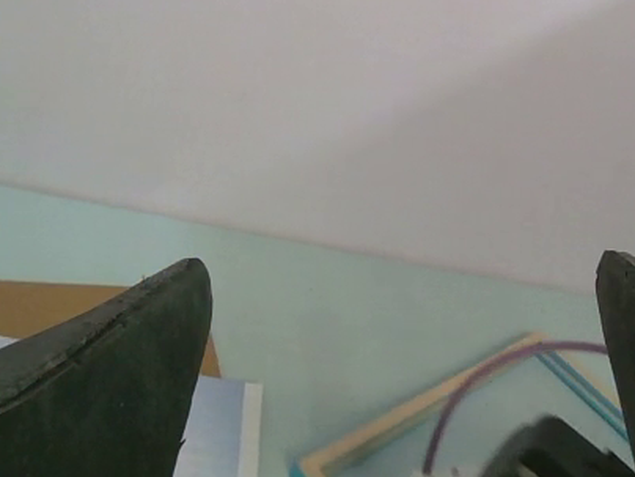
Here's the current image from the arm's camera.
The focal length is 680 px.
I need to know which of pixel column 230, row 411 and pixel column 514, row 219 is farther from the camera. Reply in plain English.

Between pixel column 230, row 411 and pixel column 514, row 219, the greater distance from the camera belongs to pixel column 514, row 219.

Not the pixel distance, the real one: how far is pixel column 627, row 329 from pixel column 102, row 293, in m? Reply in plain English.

The real-world distance between pixel column 627, row 329 and pixel column 102, row 293 is approximately 0.646 metres.

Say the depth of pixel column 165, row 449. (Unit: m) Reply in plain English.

The camera is separated from pixel column 165, row 449 by 0.133 metres.

